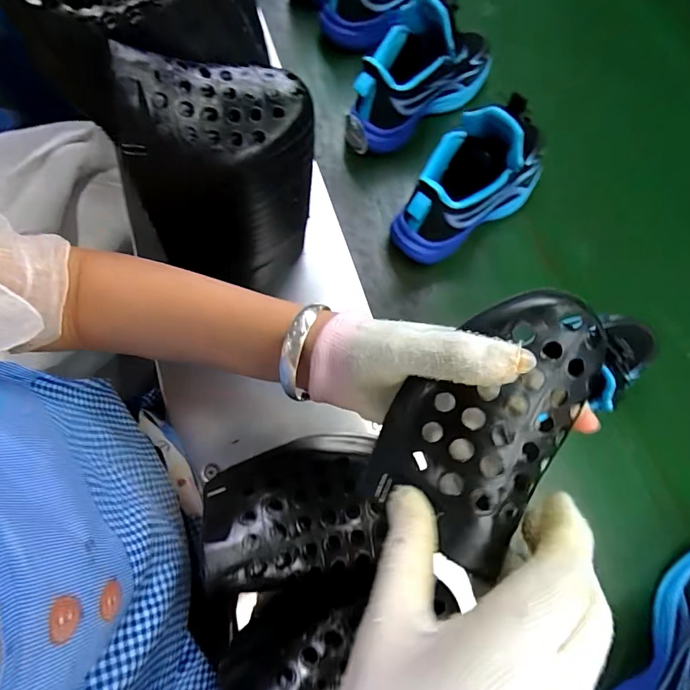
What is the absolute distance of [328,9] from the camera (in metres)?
0.62

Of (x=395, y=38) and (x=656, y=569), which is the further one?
(x=395, y=38)

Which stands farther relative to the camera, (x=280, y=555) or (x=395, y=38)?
(x=395, y=38)

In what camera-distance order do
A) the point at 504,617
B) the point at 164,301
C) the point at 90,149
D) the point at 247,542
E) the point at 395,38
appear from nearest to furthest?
the point at 504,617, the point at 247,542, the point at 164,301, the point at 395,38, the point at 90,149

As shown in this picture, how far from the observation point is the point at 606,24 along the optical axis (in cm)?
88.4

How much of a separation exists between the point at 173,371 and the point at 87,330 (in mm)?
228

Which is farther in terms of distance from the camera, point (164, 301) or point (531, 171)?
point (531, 171)

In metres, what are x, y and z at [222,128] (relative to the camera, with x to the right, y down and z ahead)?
(-0.090, -0.160, 0.324)

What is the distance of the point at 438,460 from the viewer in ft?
0.67

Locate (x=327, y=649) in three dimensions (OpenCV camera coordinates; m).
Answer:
(-0.010, 0.173, 0.249)

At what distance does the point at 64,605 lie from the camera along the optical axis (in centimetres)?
18.2

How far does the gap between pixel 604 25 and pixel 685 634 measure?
105.3cm

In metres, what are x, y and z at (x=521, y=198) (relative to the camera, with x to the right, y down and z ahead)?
(0.226, -0.186, 0.559)

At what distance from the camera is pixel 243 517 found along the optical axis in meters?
0.28

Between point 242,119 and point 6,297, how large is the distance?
0.20 meters

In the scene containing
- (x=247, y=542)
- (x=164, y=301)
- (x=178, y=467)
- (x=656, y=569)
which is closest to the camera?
(x=247, y=542)

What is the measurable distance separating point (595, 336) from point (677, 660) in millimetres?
360

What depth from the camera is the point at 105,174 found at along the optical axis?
2.089ft

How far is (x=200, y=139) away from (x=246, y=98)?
0.05 metres

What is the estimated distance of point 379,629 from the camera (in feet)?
0.54

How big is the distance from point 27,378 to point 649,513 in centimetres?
58.5

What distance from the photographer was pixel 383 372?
220 millimetres

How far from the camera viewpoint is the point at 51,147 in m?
0.66
